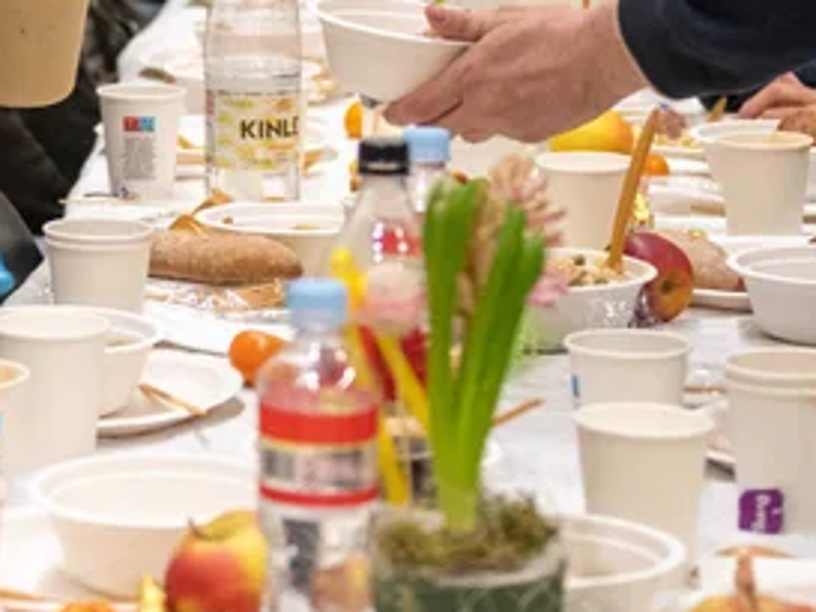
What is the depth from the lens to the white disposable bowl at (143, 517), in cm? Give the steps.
Edge pixels: (34, 499), (256, 499)
Real size across the view ≈ 12.9 cm
Apparent size = 256 − 34 = 222 px
Focal length ≈ 2740 px
Depth = focal length × real size ÷ apparent size = 2740 × 12.9 ÷ 222 = 159.2 cm
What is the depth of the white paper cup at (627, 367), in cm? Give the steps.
Edge pixels: (568, 368), (689, 366)
Real size across the view ≈ 7.6 cm
Apparent size = √((689 − 568)² + (368 − 366)²) = 121 px
Depth = focal length × real size ÷ apparent size = 2740 × 7.6 ÷ 121 = 172.1 cm
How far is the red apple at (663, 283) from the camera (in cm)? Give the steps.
Edge pixels: (642, 228), (669, 323)
Real size across the view ≈ 7.6 cm
Apparent size = √((669 − 642)² + (323 − 228)²) = 99 px
Depth = focal length × real size ÷ apparent size = 2740 × 7.6 ÷ 99 = 210.3 cm
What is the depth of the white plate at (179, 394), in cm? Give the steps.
Edge pixels: (99, 421), (242, 387)
Real size across the view ≈ 10.2 cm
Apparent size = √((242 − 99)² + (421 − 387)²) = 147 px
Depth = focal length × real size ÷ apparent size = 2740 × 10.2 ÷ 147 = 190.1 cm
